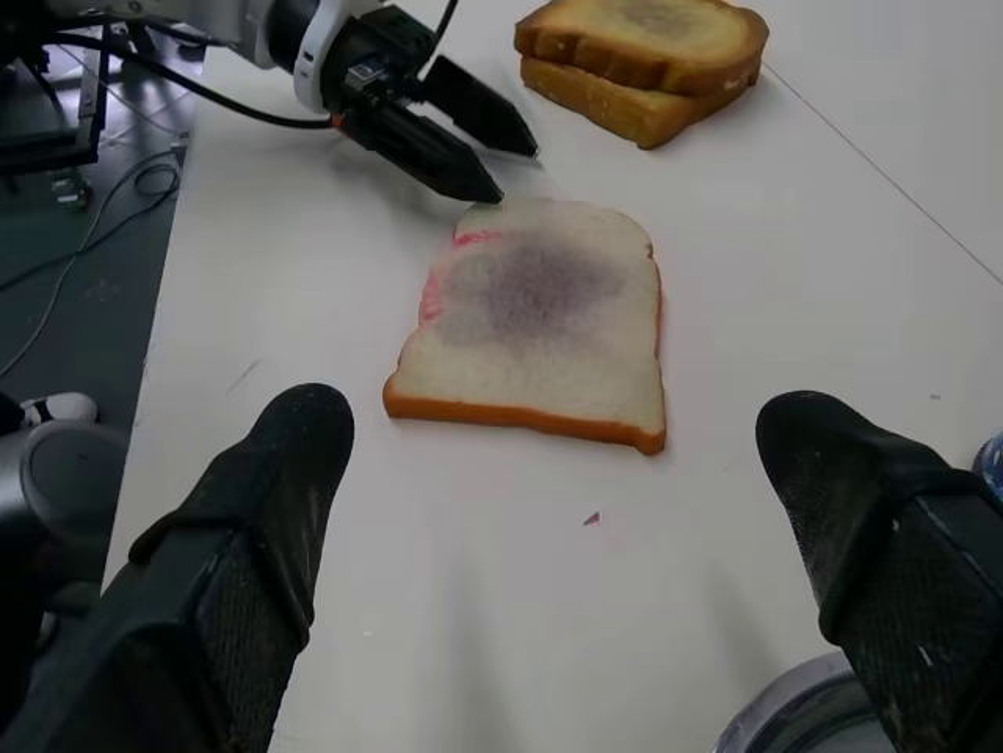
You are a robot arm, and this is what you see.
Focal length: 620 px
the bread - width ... 4.1 inches
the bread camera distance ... 10.4 inches
